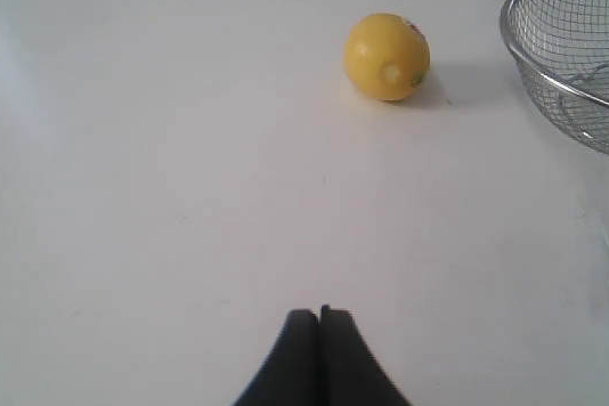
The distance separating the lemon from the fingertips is 27.7 cm.
